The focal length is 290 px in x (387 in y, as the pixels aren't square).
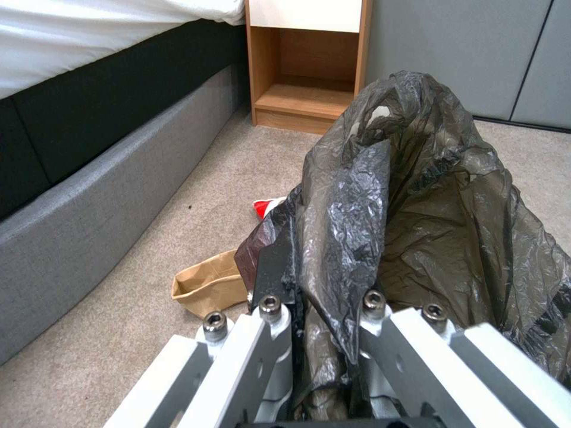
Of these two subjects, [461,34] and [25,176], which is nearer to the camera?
[25,176]

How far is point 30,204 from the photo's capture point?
51.0 cm

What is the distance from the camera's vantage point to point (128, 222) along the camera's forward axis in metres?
0.696

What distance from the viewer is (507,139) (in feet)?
3.359

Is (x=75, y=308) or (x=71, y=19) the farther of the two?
(x=75, y=308)

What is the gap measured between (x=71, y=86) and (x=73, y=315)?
34.2 cm

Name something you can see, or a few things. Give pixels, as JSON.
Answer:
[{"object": "crinkled black bag", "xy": [416, 197]}]

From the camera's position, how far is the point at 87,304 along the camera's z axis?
0.614 m

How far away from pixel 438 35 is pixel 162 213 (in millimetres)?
1040

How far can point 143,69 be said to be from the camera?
0.643 meters

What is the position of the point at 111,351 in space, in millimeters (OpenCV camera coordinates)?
(-327, 190, 547)

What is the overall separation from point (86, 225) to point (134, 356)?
22.6 cm

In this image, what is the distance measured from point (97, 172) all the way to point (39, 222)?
0.403 feet

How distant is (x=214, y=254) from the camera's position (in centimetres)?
70.6

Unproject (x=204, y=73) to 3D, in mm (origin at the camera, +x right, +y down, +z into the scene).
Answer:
(-248, -339, 908)

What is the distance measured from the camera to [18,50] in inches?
15.79

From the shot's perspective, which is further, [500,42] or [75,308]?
[500,42]

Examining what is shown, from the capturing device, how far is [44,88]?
470 millimetres
